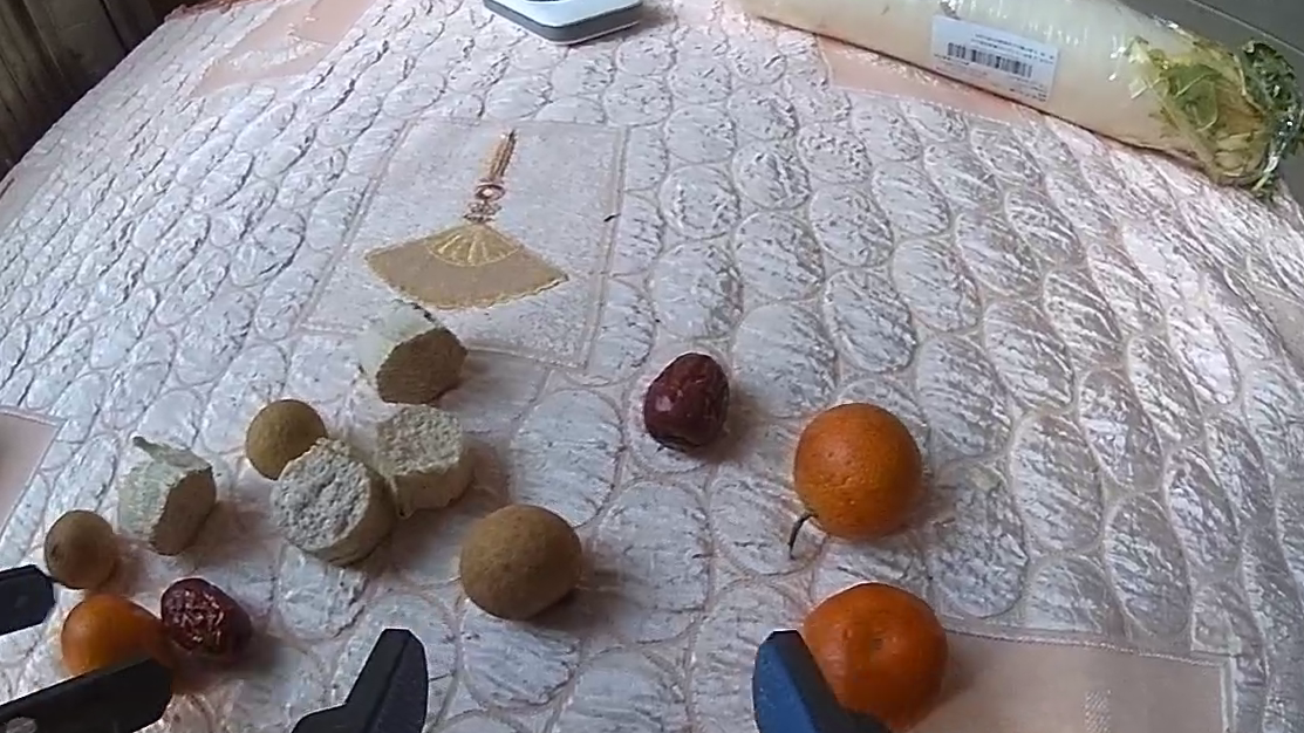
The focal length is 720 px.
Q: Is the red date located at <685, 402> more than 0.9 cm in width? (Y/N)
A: Y
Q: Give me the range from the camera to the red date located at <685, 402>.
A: 18.4 cm
